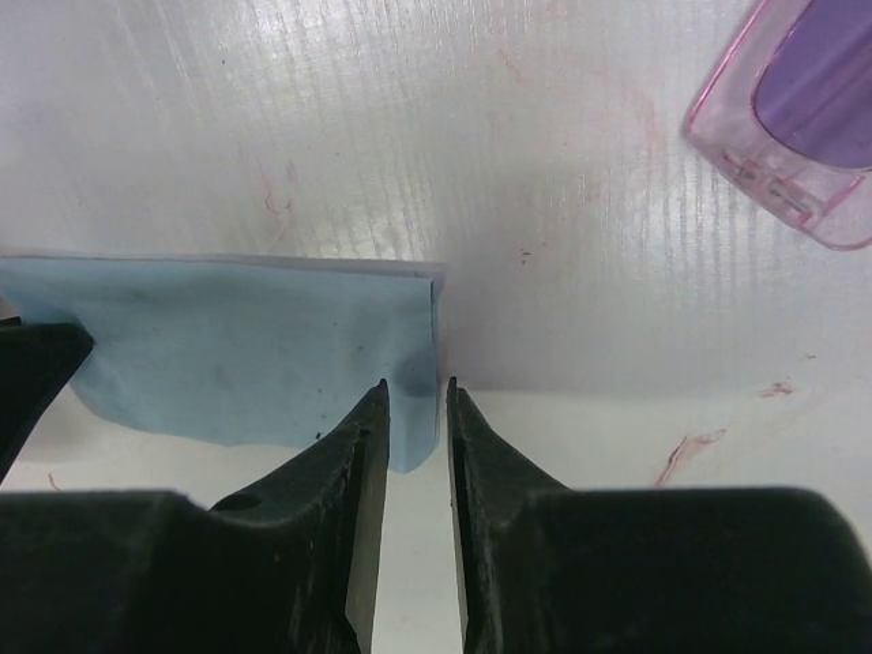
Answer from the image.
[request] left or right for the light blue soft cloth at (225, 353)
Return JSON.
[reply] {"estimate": "left"}
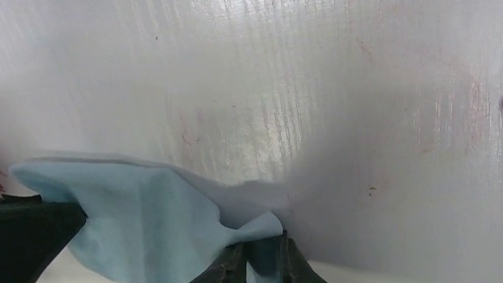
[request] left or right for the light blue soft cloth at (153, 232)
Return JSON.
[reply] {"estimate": "left"}
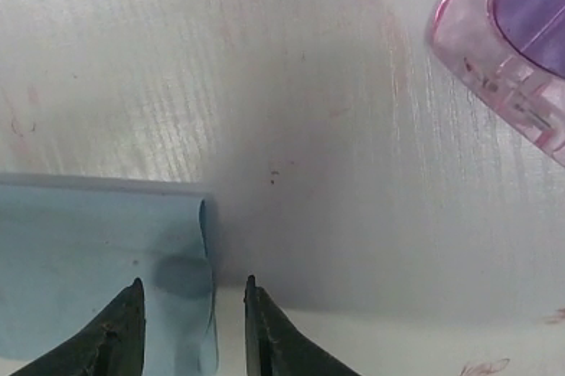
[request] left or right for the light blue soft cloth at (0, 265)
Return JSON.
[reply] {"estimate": "left"}
